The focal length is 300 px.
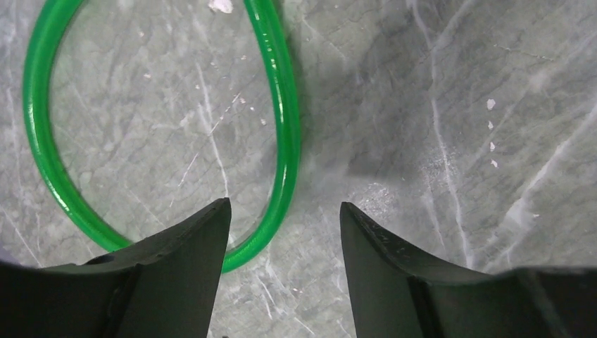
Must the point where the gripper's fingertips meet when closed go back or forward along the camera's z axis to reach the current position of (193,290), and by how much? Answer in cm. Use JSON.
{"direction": "back", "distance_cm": 4.7}

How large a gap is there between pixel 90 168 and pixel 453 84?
23.8 cm

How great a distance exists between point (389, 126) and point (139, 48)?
0.145m

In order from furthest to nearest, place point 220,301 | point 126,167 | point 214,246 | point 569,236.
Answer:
point 220,301
point 126,167
point 569,236
point 214,246

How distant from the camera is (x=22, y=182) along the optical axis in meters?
0.244

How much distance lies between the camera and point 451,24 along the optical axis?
0.129m

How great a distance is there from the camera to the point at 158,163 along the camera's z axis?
20.0cm

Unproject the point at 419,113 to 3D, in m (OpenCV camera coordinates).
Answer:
(0.059, -0.028, 0.146)

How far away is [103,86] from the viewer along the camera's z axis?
0.187 meters

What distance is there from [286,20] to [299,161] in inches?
2.82

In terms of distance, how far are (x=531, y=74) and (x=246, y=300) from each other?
0.223 metres

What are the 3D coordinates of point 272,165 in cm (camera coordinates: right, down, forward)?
(-1.5, -0.3, 17.9)

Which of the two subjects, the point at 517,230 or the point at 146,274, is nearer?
the point at 146,274

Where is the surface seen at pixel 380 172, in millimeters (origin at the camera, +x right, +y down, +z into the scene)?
(44, 1, 163)

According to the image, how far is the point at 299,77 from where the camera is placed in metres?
0.154

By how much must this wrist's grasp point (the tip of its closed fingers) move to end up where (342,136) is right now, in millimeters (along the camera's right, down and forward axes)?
(30, -35, 11)

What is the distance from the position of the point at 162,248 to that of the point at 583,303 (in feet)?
0.285

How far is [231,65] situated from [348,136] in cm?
7.3

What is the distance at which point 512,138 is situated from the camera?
14.0 centimetres

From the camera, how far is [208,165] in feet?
0.623

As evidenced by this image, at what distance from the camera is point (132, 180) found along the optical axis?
212 millimetres

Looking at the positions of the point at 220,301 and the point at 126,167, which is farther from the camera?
the point at 220,301

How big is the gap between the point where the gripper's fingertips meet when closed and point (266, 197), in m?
0.041

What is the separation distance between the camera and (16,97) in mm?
209

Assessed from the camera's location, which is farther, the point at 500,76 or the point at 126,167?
the point at 126,167

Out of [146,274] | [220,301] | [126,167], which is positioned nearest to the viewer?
[146,274]

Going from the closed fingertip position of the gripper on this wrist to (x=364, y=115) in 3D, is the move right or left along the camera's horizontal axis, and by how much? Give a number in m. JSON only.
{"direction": "right", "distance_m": 0.040}
